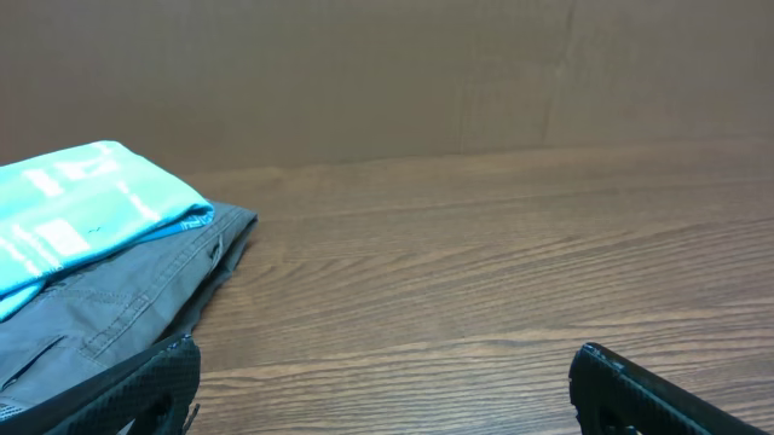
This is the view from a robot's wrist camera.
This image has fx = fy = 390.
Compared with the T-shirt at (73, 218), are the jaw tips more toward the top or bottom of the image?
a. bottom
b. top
a. bottom
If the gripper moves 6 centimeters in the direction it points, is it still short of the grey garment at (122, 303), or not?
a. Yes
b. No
a. Yes
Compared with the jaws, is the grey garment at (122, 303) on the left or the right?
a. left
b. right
a. left
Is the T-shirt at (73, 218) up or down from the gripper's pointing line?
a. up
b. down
b. down
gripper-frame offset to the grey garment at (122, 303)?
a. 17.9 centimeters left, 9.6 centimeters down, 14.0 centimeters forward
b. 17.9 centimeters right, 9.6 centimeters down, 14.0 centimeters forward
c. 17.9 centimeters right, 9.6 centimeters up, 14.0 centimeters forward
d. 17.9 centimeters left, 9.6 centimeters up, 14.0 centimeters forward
a. 17.9 centimeters left, 9.6 centimeters down, 14.0 centimeters forward
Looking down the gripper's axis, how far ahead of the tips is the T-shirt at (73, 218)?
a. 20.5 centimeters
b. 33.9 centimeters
a. 20.5 centimeters
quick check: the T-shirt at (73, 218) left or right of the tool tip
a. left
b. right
a. left
